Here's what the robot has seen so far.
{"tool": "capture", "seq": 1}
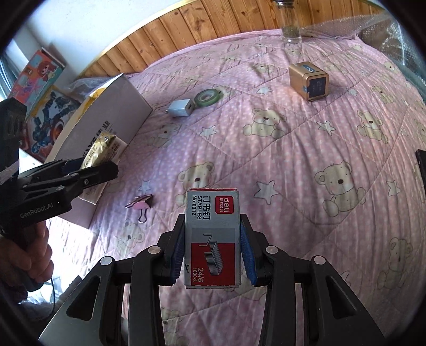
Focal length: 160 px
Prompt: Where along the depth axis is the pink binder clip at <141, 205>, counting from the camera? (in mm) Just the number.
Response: 214

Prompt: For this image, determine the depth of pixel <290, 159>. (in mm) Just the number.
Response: 174

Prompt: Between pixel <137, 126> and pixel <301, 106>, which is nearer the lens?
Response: pixel <301, 106>

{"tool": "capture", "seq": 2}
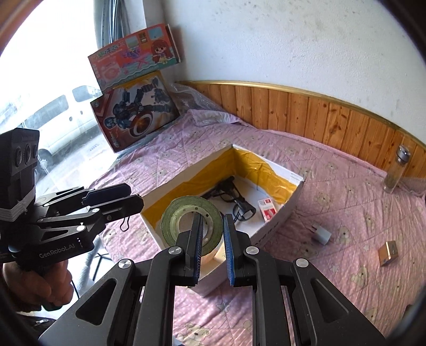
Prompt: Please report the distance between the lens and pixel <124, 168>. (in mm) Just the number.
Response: 659

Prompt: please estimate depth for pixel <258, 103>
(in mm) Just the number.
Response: 706

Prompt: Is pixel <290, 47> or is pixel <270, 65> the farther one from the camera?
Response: pixel <270, 65>

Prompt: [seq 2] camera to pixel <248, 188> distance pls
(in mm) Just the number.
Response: 478

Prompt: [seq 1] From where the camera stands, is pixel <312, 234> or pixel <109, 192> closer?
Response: pixel <312, 234>

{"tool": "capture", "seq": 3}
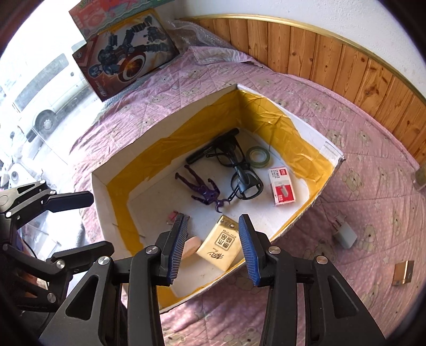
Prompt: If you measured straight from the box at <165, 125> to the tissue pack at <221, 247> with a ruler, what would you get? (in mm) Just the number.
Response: 212

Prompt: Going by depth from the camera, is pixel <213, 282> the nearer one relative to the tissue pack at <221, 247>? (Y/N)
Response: Y

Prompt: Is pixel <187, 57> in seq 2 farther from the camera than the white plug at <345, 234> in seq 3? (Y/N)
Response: Y

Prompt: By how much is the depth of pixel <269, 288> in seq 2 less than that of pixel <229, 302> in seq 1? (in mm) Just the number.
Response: 75

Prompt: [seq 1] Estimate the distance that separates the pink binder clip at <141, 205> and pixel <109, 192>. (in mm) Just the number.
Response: 112

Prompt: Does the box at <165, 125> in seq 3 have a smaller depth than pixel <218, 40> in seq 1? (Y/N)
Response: Y

